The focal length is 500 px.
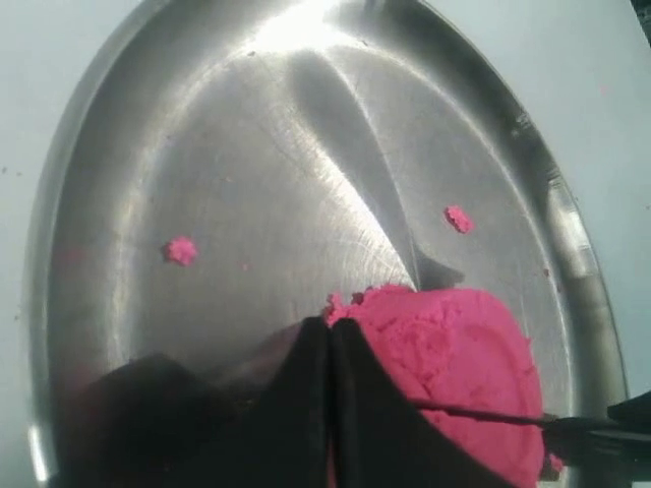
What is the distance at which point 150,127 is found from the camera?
0.428ft

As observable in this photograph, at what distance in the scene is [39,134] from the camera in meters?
0.12

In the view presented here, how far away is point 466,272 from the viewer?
0.21 metres

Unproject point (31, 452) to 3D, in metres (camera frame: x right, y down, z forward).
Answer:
(-0.056, 0.044, 0.097)

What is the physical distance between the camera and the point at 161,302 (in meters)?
0.12

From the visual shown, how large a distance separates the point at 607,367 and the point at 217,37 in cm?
22.5

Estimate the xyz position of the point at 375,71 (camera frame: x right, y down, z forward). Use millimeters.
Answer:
(21, -62, 209)

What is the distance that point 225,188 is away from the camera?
0.14 m

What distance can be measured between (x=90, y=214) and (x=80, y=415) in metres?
0.04

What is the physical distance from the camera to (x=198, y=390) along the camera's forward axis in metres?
0.12

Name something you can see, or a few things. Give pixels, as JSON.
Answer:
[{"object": "black knife", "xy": [488, 415]}, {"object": "dough", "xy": [463, 351]}]

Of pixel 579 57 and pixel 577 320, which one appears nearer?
pixel 577 320

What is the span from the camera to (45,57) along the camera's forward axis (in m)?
0.12

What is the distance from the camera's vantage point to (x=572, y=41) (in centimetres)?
40.6

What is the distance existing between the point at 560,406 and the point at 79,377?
0.656ft

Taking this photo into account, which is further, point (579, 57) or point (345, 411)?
point (579, 57)

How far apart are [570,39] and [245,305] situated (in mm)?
386

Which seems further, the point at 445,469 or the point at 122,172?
the point at 122,172
